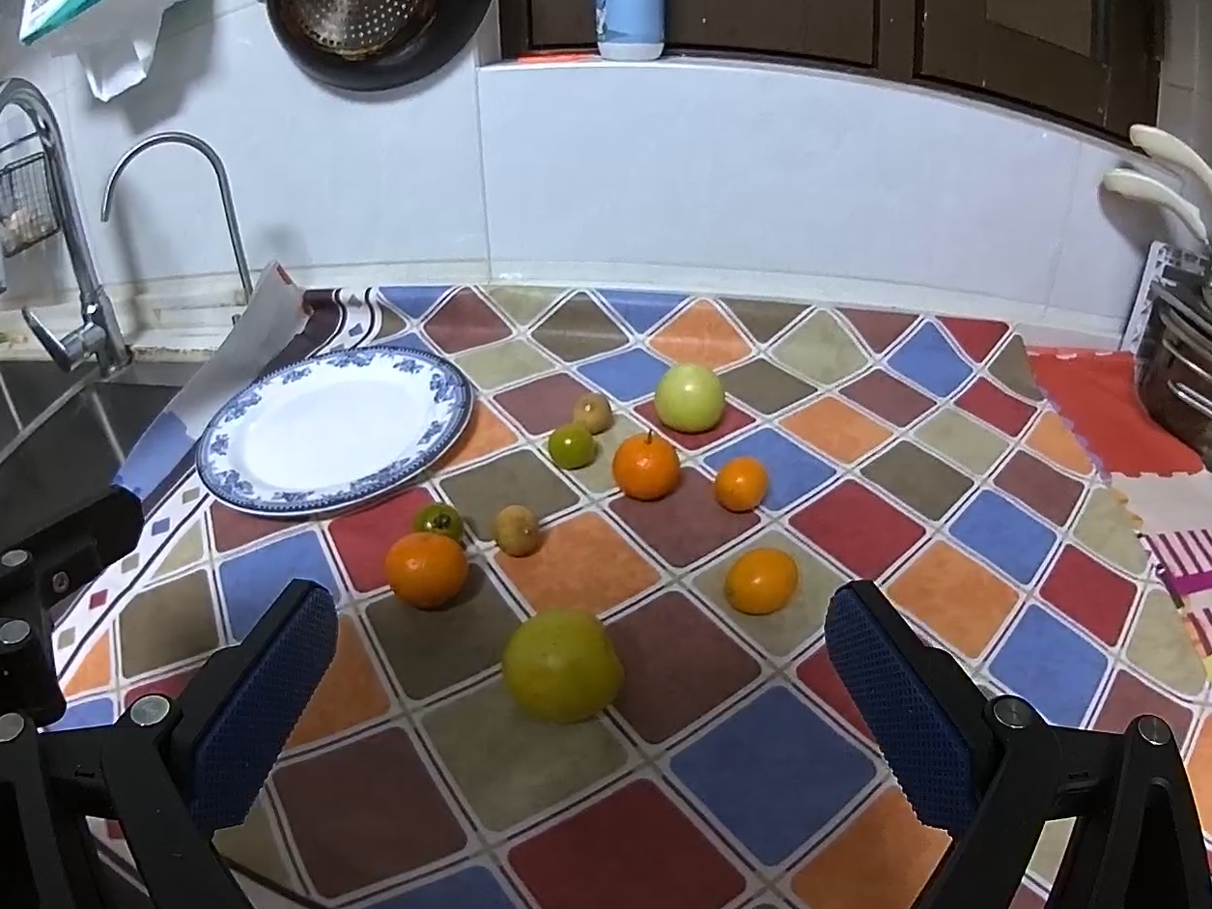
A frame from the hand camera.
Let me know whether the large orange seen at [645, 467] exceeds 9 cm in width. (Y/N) N
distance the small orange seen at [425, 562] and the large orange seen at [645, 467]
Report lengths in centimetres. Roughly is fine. About 14 cm, straight-line.
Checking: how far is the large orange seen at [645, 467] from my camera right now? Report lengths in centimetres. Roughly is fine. Roughly 35 cm.
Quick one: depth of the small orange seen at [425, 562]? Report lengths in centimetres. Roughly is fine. It's 28 cm away.
